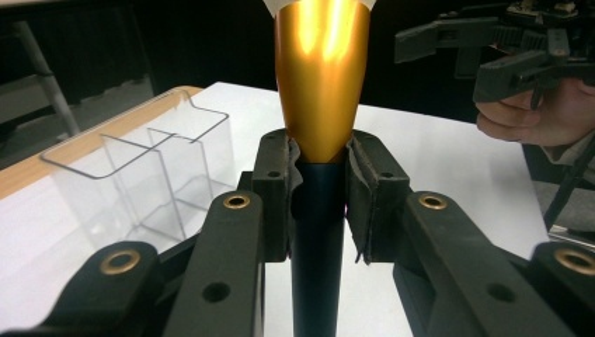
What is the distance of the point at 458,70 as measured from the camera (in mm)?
271

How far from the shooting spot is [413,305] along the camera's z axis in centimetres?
6.7

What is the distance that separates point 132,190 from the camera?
0.194 metres

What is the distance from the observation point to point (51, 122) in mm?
1816

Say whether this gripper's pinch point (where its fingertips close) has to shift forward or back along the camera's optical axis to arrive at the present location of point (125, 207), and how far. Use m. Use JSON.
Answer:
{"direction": "forward", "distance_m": 0.082}

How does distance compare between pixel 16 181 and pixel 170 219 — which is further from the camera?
pixel 16 181

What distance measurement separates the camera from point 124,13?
6.930 ft

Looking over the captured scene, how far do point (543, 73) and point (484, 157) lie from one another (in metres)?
0.215

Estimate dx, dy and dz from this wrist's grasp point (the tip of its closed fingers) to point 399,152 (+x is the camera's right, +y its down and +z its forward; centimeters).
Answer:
(12.0, -2.3, 27.7)

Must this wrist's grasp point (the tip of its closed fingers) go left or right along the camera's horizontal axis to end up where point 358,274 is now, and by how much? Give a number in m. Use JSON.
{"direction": "right", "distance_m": 0.039}

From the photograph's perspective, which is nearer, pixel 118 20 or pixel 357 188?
pixel 357 188

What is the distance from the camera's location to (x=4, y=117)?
135.7 cm

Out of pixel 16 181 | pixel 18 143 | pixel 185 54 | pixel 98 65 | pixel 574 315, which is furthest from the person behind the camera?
pixel 98 65

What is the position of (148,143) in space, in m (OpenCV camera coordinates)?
(-0.131, -0.022, 0.267)

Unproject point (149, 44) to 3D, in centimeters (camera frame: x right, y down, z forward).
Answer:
(-63.2, -53.1, 129.1)

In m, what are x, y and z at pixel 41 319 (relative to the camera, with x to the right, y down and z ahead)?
(-0.180, 0.106, 0.212)

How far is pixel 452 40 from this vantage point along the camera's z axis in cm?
25.4

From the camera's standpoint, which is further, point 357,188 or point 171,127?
point 171,127

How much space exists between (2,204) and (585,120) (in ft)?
1.797

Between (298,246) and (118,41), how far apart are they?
2564 millimetres

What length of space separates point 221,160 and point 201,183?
1.19 inches

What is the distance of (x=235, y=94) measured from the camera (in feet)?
1.779

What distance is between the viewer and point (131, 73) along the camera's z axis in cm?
228.4

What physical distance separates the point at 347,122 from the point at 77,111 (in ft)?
7.918

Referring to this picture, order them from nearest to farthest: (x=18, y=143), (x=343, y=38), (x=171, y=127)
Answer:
(x=343, y=38)
(x=171, y=127)
(x=18, y=143)

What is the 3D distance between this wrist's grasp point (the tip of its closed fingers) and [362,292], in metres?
0.154

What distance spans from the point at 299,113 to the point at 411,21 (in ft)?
2.065
